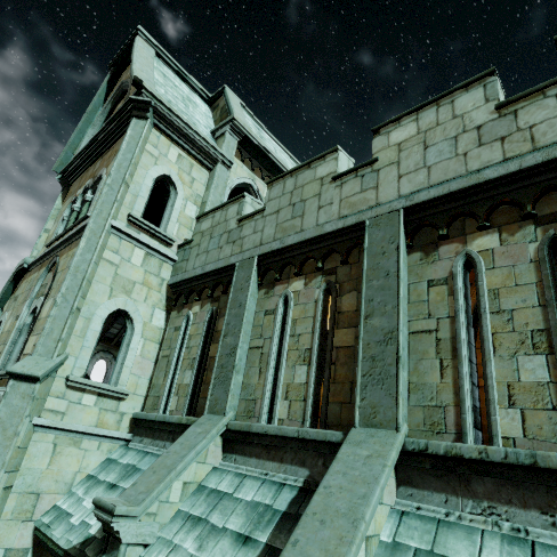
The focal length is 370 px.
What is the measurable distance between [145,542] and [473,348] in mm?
5240

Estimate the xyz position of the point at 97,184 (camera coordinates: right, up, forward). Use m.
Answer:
(-5.71, 2.95, 11.31)

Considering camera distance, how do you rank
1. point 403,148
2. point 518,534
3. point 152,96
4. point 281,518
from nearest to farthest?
1. point 518,534
2. point 281,518
3. point 403,148
4. point 152,96

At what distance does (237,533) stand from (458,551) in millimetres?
2655

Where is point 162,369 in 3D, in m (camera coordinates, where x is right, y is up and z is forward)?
(-2.91, -2.27, 8.90)

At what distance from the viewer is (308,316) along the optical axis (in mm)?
6566

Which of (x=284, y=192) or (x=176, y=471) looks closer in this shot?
(x=176, y=471)

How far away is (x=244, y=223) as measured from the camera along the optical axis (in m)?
8.90

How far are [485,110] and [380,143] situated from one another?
5.64ft

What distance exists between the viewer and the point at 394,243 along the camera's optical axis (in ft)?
18.9

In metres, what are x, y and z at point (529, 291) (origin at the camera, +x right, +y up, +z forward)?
(2.97, -0.16, 4.51)

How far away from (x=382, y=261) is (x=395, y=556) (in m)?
3.73

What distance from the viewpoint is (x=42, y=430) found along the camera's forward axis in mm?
7155

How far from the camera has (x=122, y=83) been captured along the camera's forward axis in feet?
44.9

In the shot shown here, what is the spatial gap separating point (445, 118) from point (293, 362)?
4.77 meters

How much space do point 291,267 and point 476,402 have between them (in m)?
4.02

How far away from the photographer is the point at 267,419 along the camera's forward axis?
6194 millimetres

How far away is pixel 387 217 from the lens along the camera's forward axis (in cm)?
607

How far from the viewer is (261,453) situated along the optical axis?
587cm

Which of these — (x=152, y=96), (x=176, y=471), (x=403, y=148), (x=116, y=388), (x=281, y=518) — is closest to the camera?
(x=281, y=518)

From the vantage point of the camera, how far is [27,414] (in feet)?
22.2

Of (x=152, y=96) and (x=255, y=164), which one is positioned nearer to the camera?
(x=152, y=96)

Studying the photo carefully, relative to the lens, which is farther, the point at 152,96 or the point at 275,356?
the point at 152,96
